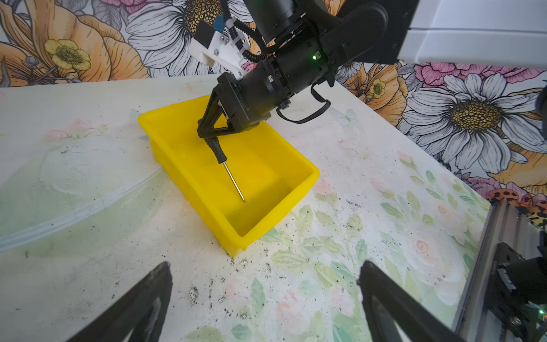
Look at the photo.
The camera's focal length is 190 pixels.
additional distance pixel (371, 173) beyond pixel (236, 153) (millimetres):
77
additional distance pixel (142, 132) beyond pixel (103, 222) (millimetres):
110
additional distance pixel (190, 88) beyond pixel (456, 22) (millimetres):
326
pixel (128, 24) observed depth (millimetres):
398
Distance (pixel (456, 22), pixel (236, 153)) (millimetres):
332
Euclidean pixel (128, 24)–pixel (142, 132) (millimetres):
224
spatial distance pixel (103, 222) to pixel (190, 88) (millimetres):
346
